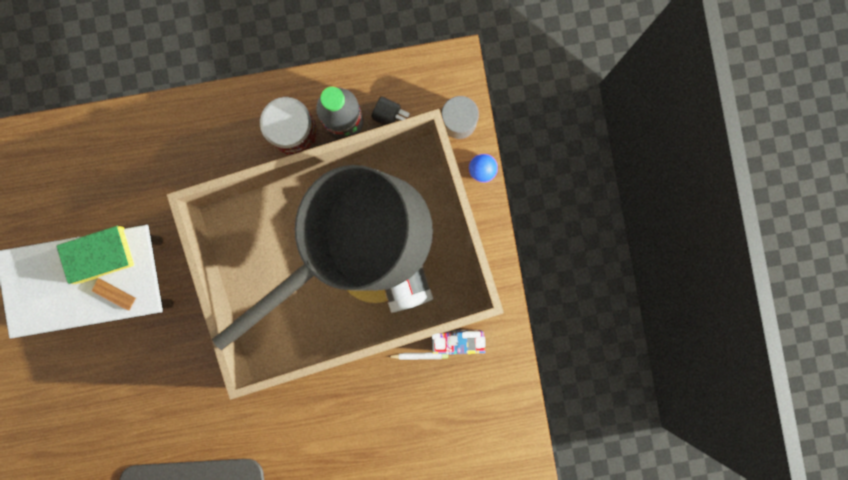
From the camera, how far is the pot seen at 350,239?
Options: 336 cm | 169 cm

169 cm

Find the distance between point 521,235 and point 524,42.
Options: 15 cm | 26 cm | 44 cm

44 cm

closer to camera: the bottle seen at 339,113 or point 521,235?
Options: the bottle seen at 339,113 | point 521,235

the bottle seen at 339,113

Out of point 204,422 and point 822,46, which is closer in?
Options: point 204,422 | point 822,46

point 204,422

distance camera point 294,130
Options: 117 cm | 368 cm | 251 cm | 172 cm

172 cm

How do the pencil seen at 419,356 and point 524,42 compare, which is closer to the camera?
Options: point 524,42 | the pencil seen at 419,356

the pencil seen at 419,356

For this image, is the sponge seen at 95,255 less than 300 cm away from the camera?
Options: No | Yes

Yes

